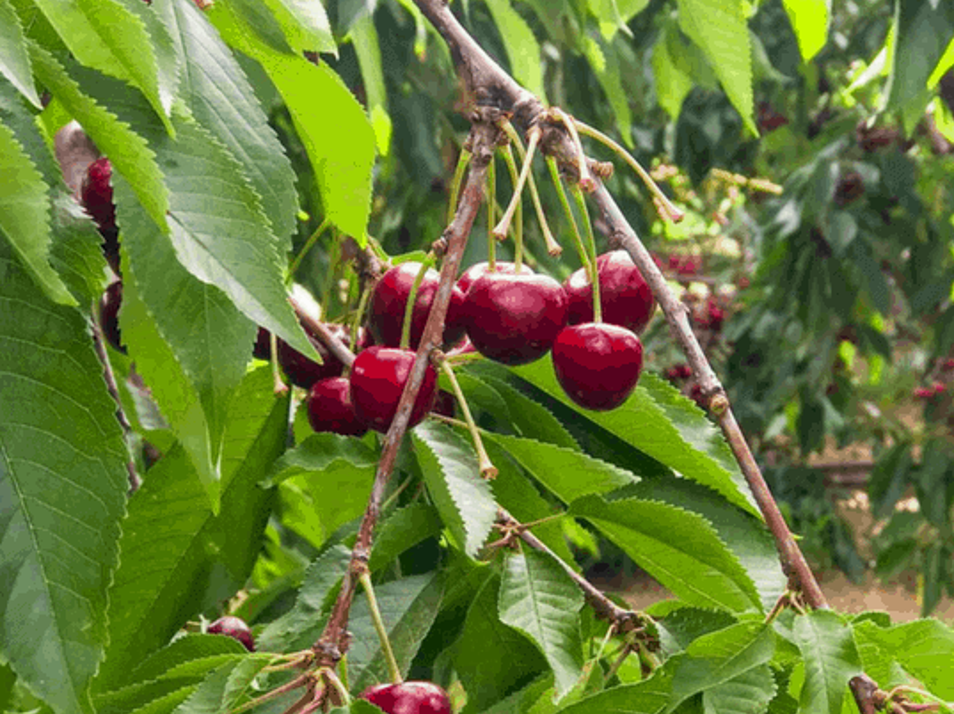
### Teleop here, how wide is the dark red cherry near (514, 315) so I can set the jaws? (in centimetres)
2.5 cm.

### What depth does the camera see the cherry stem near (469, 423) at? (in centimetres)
56.2 cm.

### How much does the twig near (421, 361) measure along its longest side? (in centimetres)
12.6 cm.

